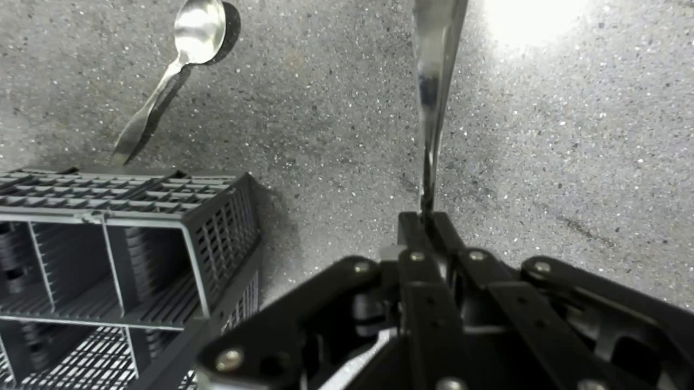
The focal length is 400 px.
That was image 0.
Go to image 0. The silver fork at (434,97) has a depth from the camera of 6 inches.
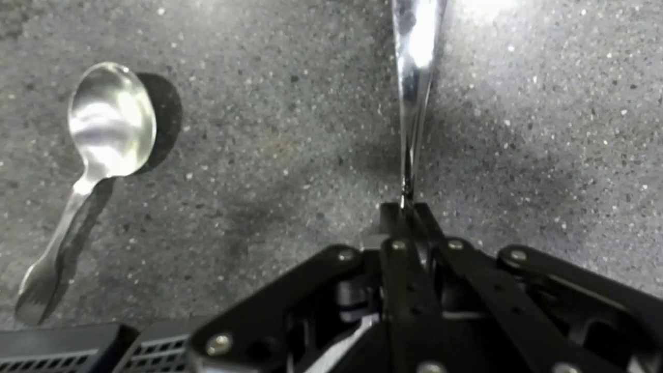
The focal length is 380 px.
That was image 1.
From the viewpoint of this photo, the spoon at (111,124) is 6 inches away.
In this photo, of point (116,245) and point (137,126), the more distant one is point (116,245).
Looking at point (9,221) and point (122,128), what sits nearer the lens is point (122,128).
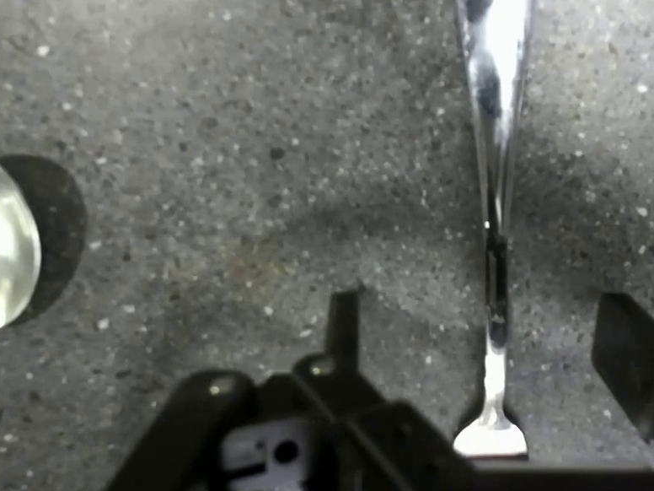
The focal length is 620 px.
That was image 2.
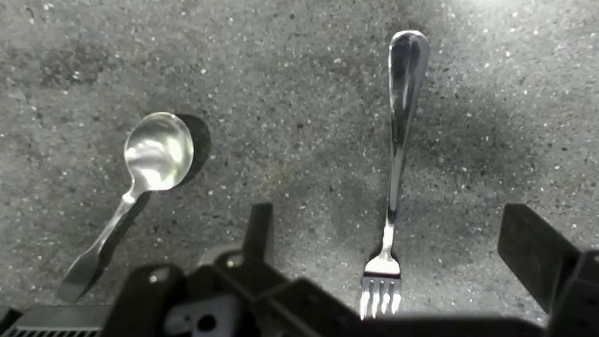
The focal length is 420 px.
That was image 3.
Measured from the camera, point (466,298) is 11 inches away.
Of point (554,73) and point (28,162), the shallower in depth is point (554,73).
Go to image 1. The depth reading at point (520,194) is 7 inches.
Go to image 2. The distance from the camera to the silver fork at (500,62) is 6 inches.
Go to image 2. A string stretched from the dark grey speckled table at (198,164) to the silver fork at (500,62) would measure 3 inches.
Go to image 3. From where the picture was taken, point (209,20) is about 9 inches away.
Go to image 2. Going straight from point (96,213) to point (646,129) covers 6 inches.
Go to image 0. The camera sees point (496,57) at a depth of 12 inches.
